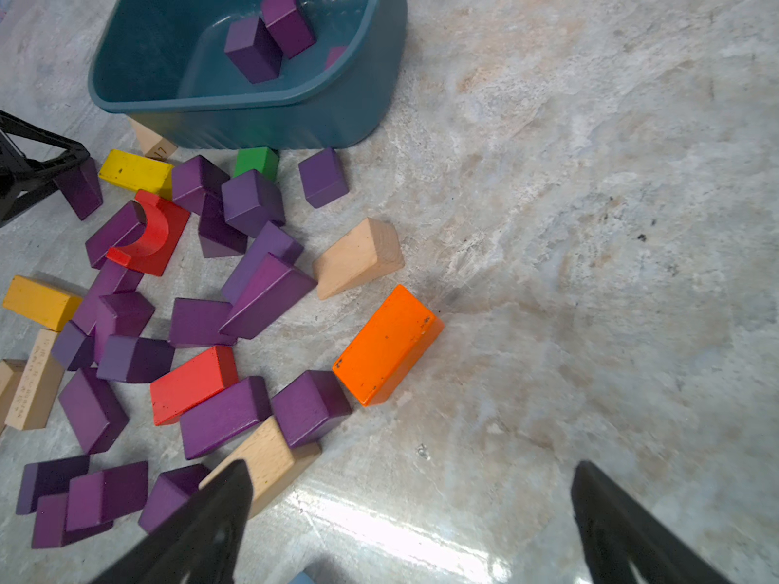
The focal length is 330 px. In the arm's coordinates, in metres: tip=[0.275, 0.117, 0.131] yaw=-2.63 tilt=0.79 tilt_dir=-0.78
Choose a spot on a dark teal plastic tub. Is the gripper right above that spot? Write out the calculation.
Dark teal plastic tub: at (286, 121)
Spot straight below the gripper: (470, 435)
Offset right in the picture ≈ -0.115 m
Offset up in the picture ≈ 0.194 m
Picture right, in the arm's axes = (cos(yaw), sin(yaw)) = (cos(-2.63), sin(-2.63)) = (-0.872, -0.490)
Picture up, in the arm's axes = (-sin(yaw), cos(yaw)) = (0.490, -0.872)
Move = offset right × picture right + offset up × picture up = -0.115 × (-0.872, -0.490) + 0.194 × (0.490, -0.872) = (0.195, -0.113) m
Target = tip + move = (0.275, 0.117) + (0.195, -0.113) = (0.470, 0.004) m
Distance to move = √(0.195² + (-0.113)²) = 0.225 m
Lined up (within 0.02 m)? 0.225 ≥ 0.02, so no
